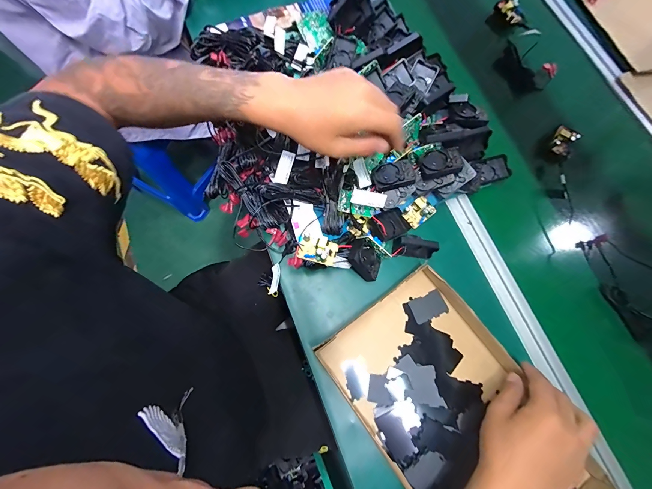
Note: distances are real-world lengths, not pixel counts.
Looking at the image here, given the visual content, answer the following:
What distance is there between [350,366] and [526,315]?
0.909 feet

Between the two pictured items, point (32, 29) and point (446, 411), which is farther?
point (32, 29)

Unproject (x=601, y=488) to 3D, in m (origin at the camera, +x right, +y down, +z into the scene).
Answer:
(0.331, 0.294, 0.330)

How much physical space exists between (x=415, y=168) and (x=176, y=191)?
3.023 feet

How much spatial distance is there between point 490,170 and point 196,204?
1050 millimetres

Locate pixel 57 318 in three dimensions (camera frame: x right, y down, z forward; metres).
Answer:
(-0.173, 0.048, 0.177)

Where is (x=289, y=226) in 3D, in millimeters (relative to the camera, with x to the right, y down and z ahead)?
(-50, -25, 382)

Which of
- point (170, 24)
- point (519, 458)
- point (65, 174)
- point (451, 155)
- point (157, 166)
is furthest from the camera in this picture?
point (157, 166)

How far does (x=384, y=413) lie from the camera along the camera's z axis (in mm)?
364

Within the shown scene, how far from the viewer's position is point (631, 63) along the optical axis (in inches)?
21.27

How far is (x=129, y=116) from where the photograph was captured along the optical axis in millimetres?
310

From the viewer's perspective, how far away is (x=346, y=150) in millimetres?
303

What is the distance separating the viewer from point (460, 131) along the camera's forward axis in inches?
16.14

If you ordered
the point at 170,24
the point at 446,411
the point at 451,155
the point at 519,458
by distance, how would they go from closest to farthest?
the point at 519,458, the point at 446,411, the point at 451,155, the point at 170,24

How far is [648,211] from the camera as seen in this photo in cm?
66.0

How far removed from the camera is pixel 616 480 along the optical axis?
0.372 metres

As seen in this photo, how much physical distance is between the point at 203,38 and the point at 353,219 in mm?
414

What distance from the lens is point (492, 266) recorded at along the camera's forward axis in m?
0.437

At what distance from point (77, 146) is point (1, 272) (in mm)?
139

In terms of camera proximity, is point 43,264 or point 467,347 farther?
point 467,347

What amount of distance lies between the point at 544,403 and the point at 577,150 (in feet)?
2.925

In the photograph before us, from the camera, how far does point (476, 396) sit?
372 mm

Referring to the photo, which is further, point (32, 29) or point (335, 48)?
point (32, 29)
